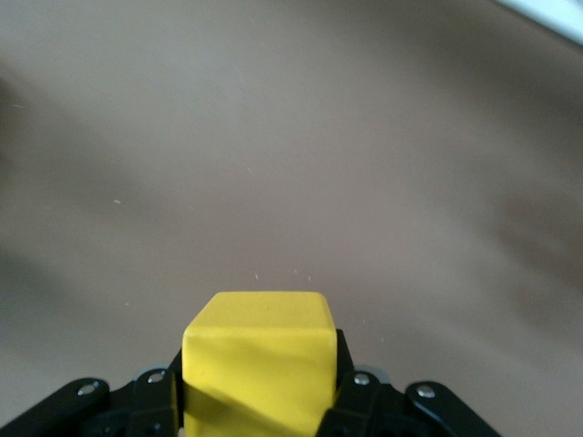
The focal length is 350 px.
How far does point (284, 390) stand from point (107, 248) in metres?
0.464

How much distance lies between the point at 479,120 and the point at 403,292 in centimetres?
24.2

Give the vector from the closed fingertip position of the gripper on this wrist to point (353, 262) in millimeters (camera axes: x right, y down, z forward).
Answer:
(91, -2, 310)

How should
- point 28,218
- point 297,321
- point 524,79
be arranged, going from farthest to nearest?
point 28,218 > point 524,79 > point 297,321

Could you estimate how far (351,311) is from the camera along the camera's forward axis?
1.580ft

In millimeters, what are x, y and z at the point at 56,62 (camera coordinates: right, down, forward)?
(-320, -213, 472)

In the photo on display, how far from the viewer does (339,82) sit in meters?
0.449

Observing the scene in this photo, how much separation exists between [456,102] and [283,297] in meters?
0.400

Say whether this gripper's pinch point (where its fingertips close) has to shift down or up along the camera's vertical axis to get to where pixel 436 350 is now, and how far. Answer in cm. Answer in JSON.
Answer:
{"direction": "down", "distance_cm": 11.8}

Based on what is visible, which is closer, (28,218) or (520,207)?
(520,207)

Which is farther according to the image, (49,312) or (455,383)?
(49,312)

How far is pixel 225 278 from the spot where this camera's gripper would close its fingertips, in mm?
337

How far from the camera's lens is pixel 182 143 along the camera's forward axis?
47.2 centimetres

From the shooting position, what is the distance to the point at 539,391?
47.5cm

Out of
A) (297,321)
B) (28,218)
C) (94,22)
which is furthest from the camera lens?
(28,218)

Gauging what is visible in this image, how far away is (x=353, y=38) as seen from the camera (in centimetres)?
44.1

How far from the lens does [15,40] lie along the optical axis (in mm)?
472

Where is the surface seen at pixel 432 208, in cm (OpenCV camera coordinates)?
(18.0, -1.4, 45.8)

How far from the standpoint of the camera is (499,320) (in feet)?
1.536

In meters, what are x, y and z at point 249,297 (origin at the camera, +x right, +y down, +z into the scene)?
(-0.019, 0.034, 0.153)

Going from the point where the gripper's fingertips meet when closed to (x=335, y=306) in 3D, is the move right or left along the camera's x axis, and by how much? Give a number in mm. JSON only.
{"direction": "right", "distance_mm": 68}

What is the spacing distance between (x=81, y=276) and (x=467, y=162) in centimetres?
55.4

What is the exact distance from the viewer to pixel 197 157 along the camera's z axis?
1.551ft

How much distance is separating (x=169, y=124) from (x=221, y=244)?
0.577 feet

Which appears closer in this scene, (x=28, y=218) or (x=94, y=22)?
(x=94, y=22)

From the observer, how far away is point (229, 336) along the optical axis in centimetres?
11.4

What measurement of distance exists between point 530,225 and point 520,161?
8.3 centimetres
